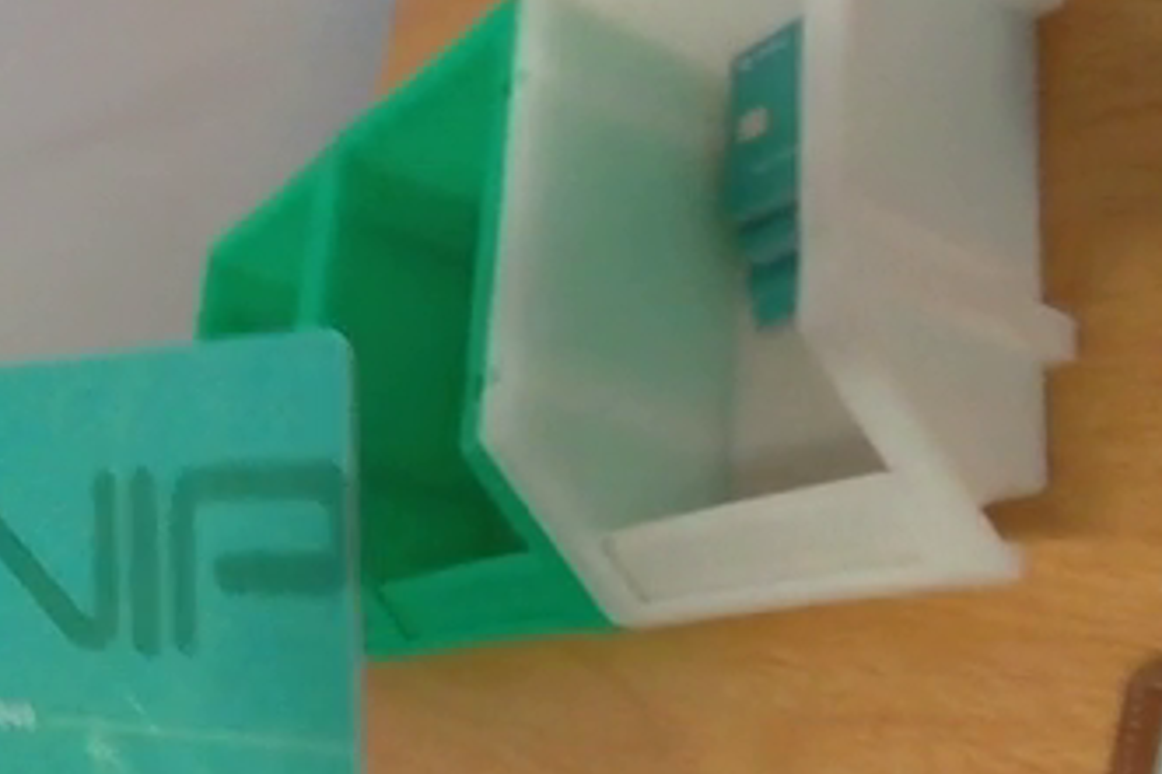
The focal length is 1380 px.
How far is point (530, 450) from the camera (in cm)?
35.1
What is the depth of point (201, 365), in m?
0.15
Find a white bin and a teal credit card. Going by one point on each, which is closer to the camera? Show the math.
White bin: at (715, 464), depth ~ 38.4 cm
Teal credit card: at (92, 551), depth ~ 15.3 cm
Depths: 15.3 < 38.4
Closer: teal credit card
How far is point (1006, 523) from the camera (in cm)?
30.5
